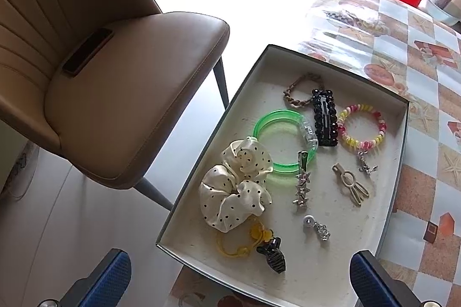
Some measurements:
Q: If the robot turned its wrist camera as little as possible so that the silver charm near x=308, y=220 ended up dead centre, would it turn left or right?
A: right
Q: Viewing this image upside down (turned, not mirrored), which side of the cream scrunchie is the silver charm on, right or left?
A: left
